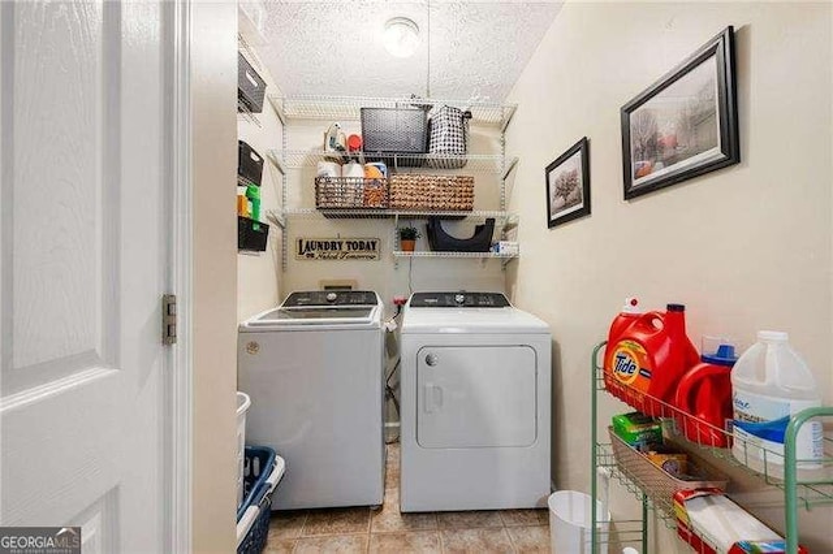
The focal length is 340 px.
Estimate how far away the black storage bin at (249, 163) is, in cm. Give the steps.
Endpoints: (243, 140), (242, 185)
Physical span ~ 23.7 cm
Apparent span = sqrt((243 - 242)**2 + (185 - 140)**2) = 45 px
Distance from the camera = focal length * physical span / apparent span = 340 * 23.7 / 45 = 179.1 cm
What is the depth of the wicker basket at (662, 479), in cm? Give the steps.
Endpoints: (610, 447), (725, 488)
Physical span ~ 34.0 cm
Apparent span = sqrt((725 - 610)**2 + (488 - 447)**2) = 122 px
Distance from the camera = focal length * physical span / apparent span = 340 * 34.0 / 122 = 94.8 cm
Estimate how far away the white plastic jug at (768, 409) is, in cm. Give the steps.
Endpoints: (775, 331), (779, 480)
Physical span ~ 28.6 cm
Apparent span = sqrt((779 - 775)**2 + (480 - 331)**2) = 149 px
Distance from the camera = focal length * physical span / apparent span = 340 * 28.6 / 149 = 65.3 cm
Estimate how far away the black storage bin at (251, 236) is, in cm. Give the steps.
Endpoints: (250, 217), (250, 252)
Physical span ~ 18.7 cm
Apparent span = 252 - 217 = 35 px
Distance from the camera = focal length * physical span / apparent span = 340 * 18.7 / 35 = 181.7 cm
